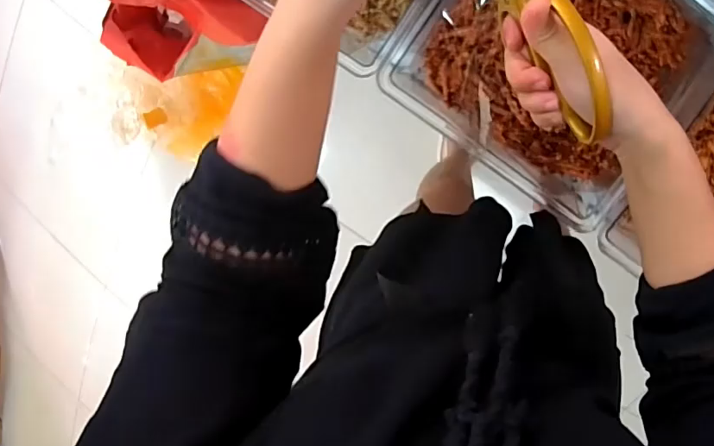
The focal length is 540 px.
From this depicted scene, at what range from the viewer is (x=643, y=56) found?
0.508 meters

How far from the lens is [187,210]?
0.984ft

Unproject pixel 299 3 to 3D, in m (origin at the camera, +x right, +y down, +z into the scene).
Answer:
(-0.030, -0.106, 0.245)

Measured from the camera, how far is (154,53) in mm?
1027

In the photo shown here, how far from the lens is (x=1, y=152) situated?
5.519 feet

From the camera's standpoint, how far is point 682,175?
26.6cm

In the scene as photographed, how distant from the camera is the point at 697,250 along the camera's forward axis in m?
0.284

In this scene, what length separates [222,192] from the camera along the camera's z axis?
0.935ft

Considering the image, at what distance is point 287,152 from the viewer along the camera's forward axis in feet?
0.951

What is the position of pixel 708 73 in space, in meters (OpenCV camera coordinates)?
(0.376, -0.158, 0.468)

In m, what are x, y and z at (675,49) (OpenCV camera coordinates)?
(0.353, -0.192, 0.495)

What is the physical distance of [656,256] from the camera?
308mm
